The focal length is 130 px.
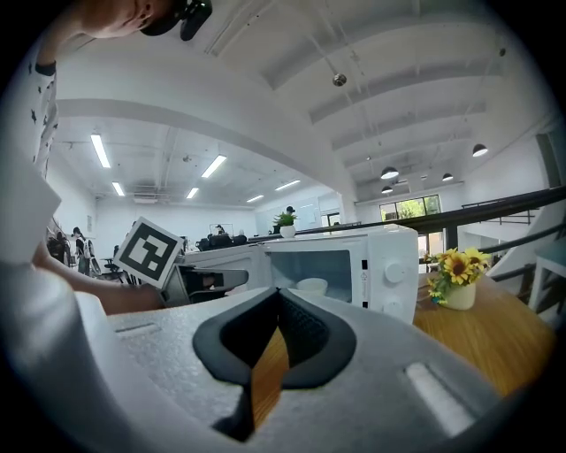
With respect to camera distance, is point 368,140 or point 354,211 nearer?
point 368,140

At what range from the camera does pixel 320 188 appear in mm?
4998

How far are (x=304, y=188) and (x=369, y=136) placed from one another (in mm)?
2949

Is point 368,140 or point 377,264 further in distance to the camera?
point 368,140

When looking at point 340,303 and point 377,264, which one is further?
point 377,264

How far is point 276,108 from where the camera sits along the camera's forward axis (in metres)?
1.883

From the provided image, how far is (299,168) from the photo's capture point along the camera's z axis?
2.389m

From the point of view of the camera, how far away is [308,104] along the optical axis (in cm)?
235.5

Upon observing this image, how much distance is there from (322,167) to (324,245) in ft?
10.096

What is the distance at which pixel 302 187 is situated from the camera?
17.198ft

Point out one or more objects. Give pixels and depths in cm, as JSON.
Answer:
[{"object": "small bowl", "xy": [311, 286], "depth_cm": 41.4}]

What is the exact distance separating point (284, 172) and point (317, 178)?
215.0 centimetres

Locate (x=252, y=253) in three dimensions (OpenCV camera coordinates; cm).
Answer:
(-9.7, 9.5, 43.1)

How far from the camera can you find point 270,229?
534.4 centimetres

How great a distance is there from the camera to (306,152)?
2.423 m

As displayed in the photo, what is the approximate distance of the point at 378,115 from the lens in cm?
237.1

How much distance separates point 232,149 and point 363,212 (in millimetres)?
5330

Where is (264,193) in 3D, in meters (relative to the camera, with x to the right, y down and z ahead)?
(-0.724, -1.339, 5.582)
